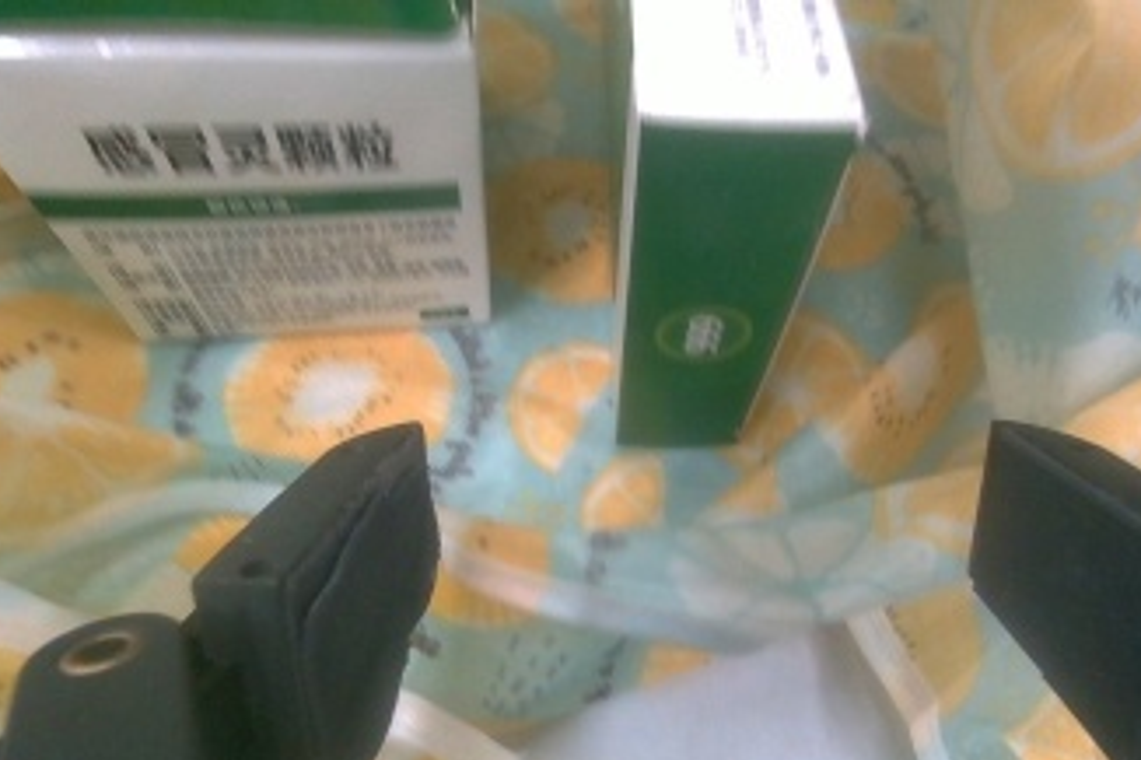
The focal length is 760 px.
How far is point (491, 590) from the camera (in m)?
0.145
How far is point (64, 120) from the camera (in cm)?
11.0
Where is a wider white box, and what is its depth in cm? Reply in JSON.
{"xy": [239, 194], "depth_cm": 13.0}
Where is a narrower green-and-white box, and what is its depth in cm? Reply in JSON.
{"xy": [722, 264], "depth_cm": 11.2}
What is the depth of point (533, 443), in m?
0.165
